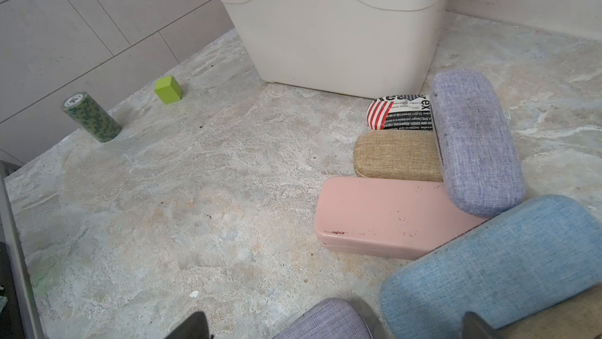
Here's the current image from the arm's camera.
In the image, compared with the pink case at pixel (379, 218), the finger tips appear lower.
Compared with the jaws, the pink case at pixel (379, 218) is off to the right.
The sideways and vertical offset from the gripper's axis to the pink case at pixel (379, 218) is 1.8 inches to the right and 2.5 inches down.
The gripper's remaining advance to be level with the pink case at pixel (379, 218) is 5.8 inches.
